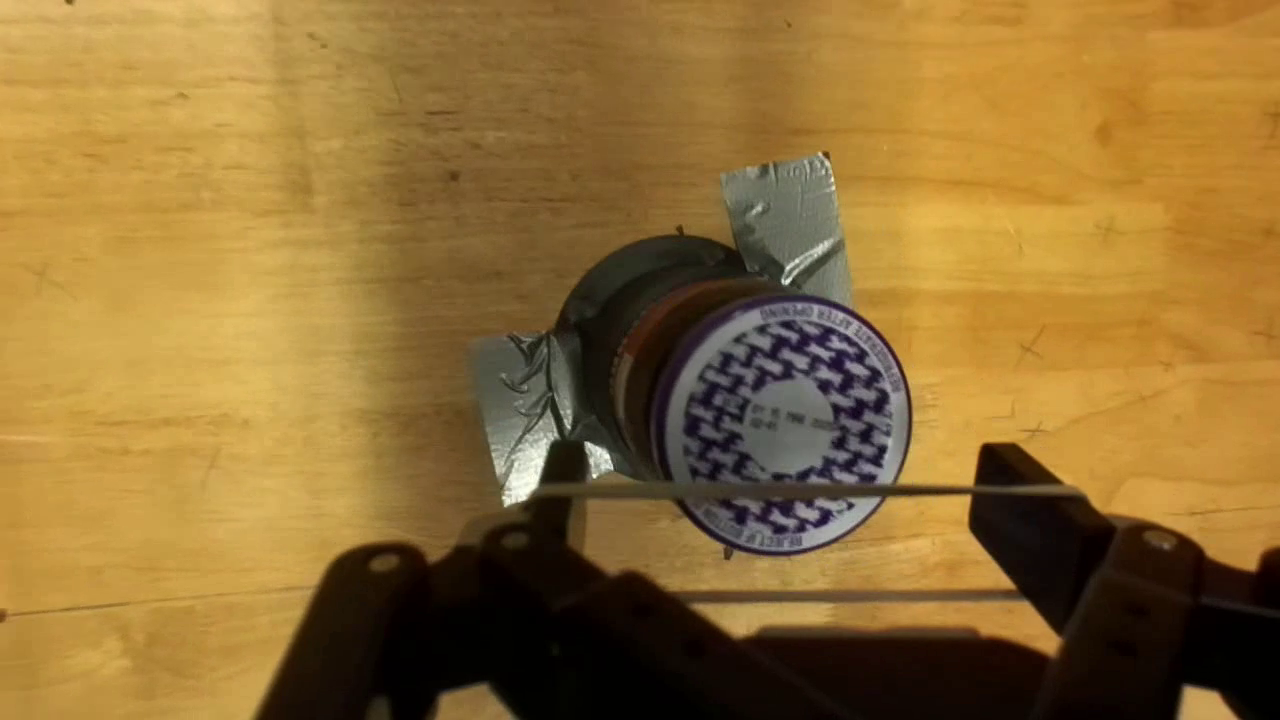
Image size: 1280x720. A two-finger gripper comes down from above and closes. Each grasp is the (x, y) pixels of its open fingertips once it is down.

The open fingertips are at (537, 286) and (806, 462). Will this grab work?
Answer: No

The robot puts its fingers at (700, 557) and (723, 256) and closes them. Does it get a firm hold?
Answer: Yes

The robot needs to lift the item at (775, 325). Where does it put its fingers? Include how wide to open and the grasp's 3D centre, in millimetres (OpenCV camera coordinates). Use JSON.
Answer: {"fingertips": [[674, 553], [835, 271]], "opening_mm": 89, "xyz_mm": [30, 14, 200]}

